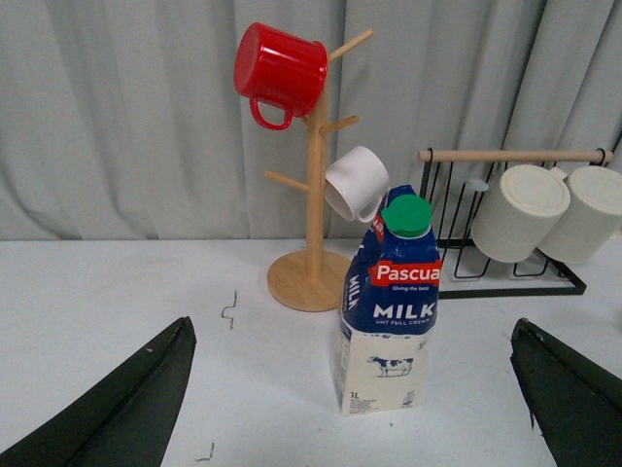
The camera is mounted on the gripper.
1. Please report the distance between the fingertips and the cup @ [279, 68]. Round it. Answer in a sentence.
From the end effector fingertips to the cup @ [279, 68] it is 30 centimetres.
